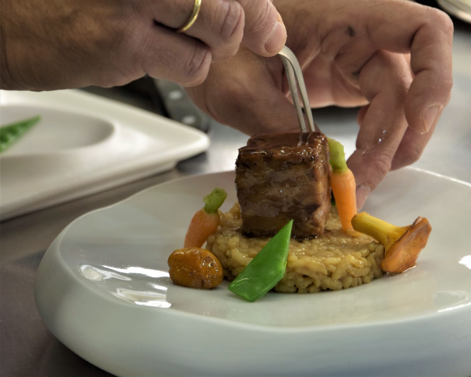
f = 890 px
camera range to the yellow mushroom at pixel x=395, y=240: 16.0 inches
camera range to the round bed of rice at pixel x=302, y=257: 15.9 inches
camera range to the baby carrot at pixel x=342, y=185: 17.8 inches
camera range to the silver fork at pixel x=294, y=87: 18.3 inches
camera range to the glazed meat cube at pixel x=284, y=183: 16.7 inches
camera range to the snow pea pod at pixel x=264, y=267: 15.3 inches
